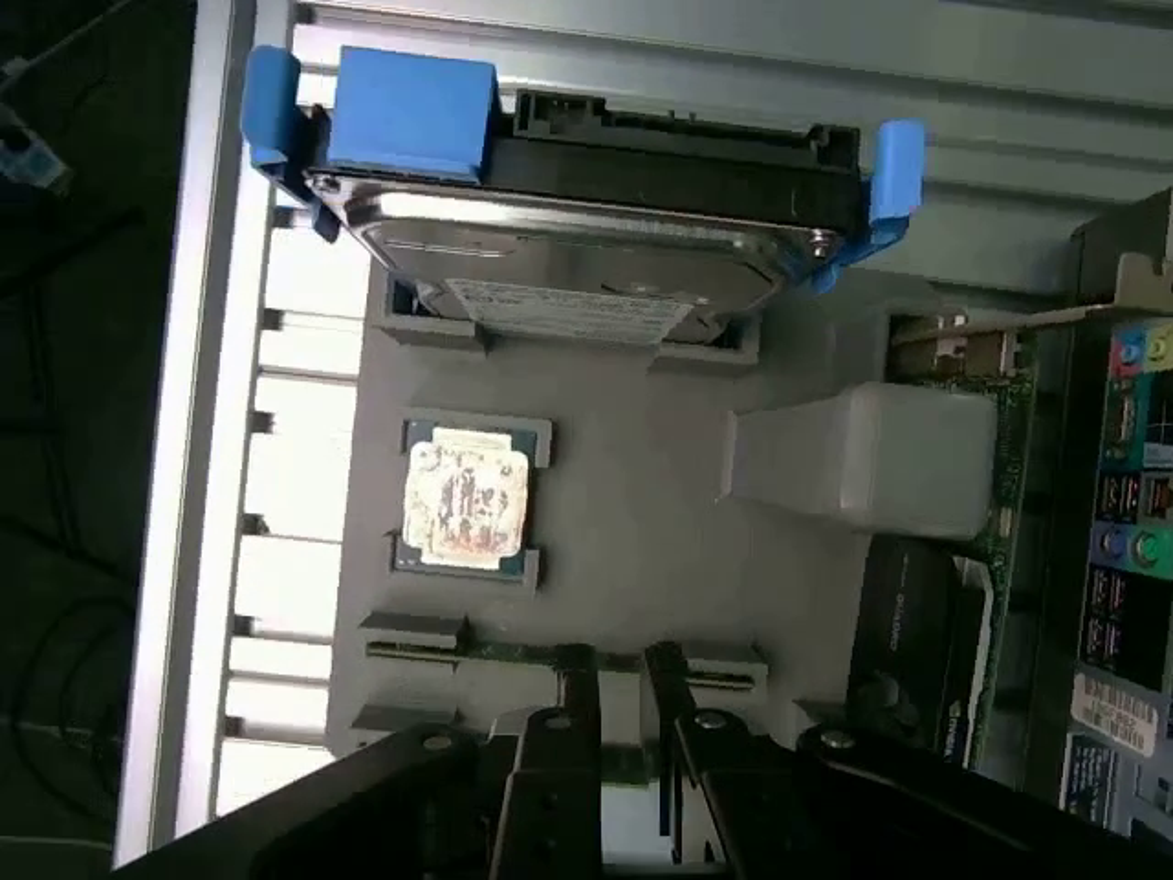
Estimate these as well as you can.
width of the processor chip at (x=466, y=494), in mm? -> 43 mm
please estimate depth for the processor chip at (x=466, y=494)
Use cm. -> 25.8 cm
